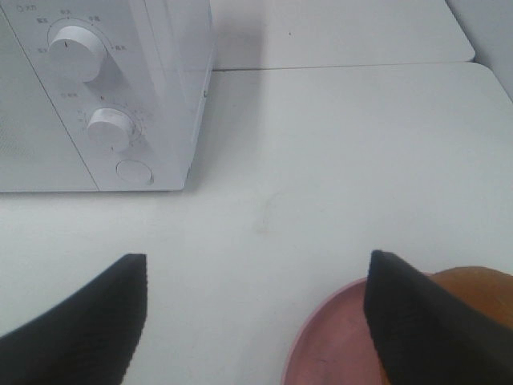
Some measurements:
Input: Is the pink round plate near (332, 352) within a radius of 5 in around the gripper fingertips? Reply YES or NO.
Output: NO.
